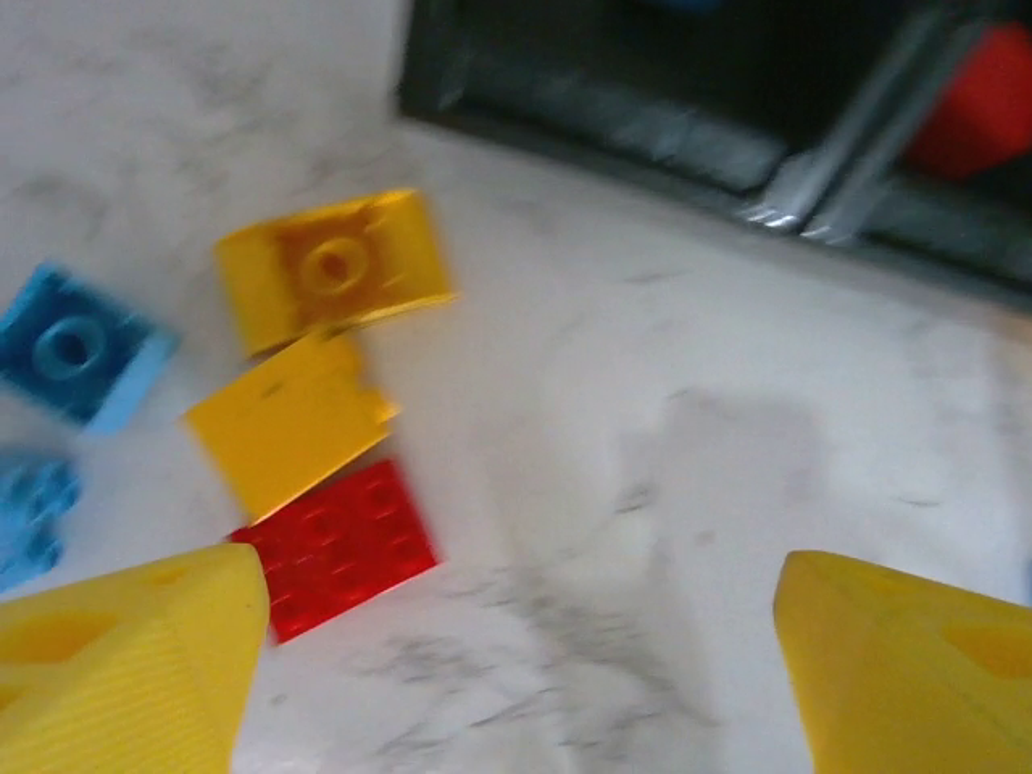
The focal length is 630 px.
the yellow lego @ (357,262) measured length: 5.7cm
grip width for the yellow lego @ (357,262): 3.2cm
the yellow brick @ (299,415) grasp width: 4.0cm
depth at the yellow lego @ (357,262): 16.9cm
distance camera to the yellow brick @ (299,415): 15.5cm
